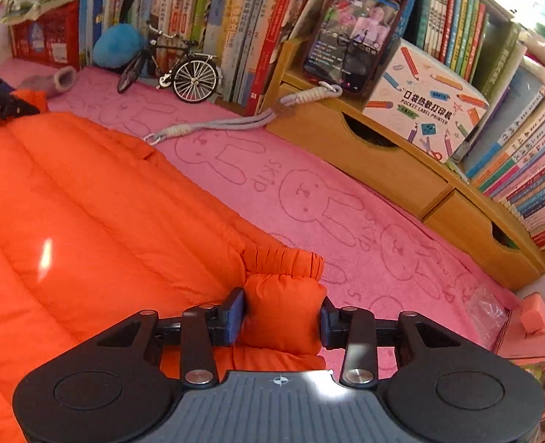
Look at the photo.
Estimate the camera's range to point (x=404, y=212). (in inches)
12.8in

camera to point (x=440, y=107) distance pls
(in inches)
8.8in

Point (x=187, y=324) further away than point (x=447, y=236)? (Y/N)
N

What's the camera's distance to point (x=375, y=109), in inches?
10.2in

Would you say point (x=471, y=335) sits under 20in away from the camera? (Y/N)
Y

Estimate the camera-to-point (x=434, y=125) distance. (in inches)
9.5in

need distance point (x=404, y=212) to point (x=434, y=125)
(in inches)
4.9in

